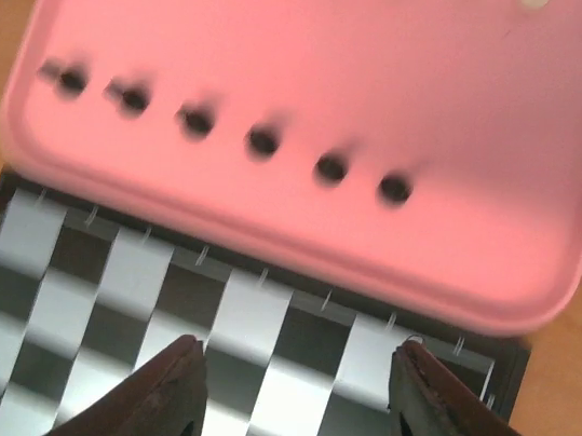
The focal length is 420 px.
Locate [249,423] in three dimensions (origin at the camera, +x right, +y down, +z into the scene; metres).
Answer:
(-0.019, 0.097, 0.201)

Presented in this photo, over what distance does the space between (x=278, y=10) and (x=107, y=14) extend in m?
0.10

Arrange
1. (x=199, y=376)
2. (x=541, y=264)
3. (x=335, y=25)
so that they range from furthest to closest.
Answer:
1. (x=335, y=25)
2. (x=541, y=264)
3. (x=199, y=376)

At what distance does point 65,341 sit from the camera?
21.6 cm

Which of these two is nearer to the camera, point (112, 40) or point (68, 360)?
point (68, 360)

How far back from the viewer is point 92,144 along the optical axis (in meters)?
0.23

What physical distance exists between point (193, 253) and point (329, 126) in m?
0.09

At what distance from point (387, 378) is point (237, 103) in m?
0.16

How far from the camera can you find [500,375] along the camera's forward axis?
18.7cm

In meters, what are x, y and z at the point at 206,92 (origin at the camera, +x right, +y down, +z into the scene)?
(-0.045, -0.068, 0.226)

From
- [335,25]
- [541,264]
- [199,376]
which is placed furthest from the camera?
[335,25]

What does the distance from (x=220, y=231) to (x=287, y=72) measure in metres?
0.09

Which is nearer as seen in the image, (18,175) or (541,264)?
(541,264)

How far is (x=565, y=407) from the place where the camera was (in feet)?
0.64

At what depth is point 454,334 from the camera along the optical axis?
0.19m

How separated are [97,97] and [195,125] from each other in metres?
0.06

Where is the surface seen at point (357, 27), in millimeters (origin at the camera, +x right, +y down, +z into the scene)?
(35, -99, 217)

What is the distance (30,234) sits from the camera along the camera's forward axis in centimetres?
22.3

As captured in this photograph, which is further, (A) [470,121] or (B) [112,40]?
(B) [112,40]

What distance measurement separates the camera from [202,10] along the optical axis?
0.23 meters

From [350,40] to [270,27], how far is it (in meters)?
0.04

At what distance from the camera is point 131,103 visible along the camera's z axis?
227 mm

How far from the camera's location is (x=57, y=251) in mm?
220
